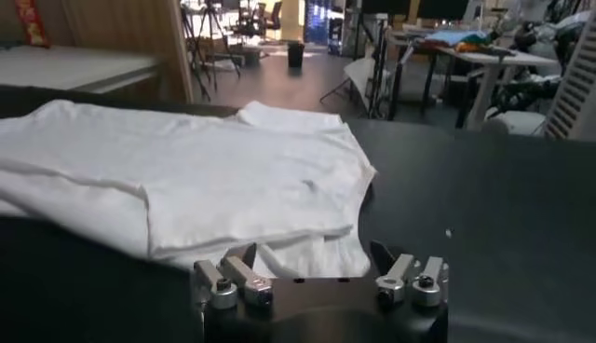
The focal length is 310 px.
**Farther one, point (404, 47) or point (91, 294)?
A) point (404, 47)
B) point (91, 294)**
A

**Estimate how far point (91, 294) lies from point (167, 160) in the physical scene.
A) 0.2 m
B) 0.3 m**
A

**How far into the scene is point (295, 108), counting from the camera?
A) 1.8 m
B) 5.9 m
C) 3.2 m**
C

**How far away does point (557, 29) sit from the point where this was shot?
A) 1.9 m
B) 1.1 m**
A

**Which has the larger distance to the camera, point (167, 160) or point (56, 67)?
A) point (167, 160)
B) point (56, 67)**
B

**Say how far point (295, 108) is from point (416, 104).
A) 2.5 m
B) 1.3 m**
B

